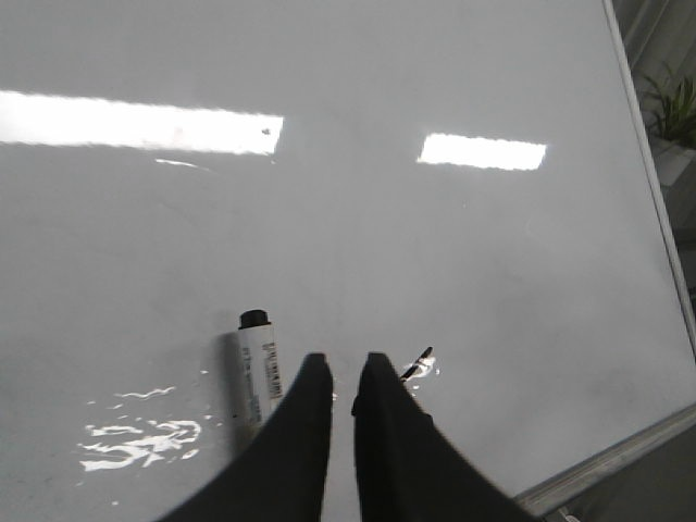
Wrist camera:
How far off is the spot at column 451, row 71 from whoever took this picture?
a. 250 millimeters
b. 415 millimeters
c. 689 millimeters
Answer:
b
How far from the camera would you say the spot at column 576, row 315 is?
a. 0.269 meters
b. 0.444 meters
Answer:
b
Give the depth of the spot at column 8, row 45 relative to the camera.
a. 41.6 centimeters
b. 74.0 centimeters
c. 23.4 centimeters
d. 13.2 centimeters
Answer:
c
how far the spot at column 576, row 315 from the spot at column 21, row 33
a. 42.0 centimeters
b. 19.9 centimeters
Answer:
a
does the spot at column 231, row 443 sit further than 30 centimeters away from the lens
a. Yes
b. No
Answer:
b
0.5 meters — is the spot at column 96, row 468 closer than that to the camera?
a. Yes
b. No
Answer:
a
